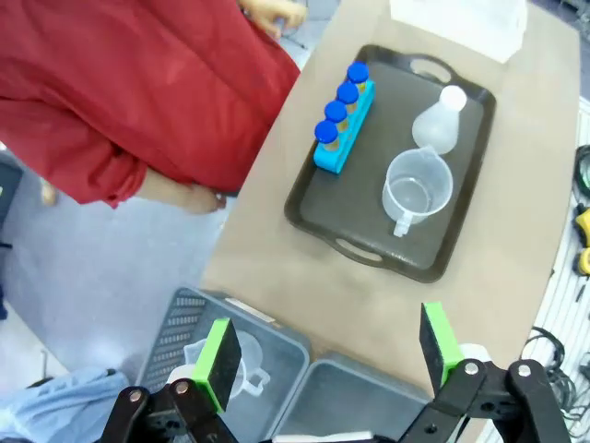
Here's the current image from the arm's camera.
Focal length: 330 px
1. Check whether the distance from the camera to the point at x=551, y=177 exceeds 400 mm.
yes
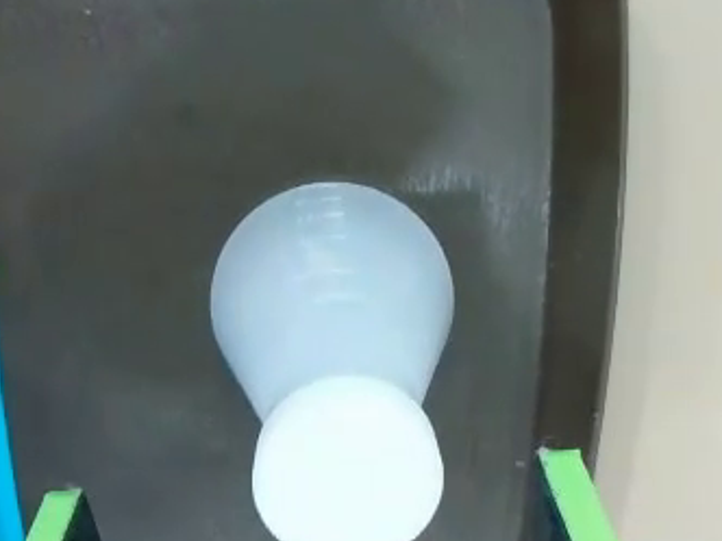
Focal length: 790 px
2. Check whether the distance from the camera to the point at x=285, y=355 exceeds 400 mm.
no
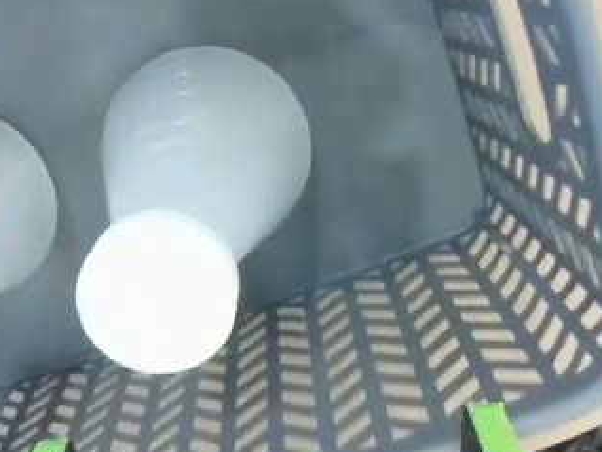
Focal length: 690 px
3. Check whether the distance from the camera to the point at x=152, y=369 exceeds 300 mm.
no
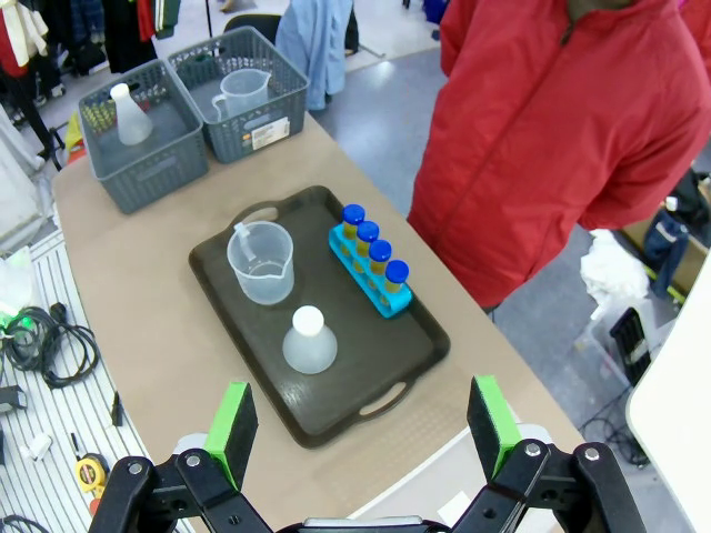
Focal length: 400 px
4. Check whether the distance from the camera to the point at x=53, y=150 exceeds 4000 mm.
no
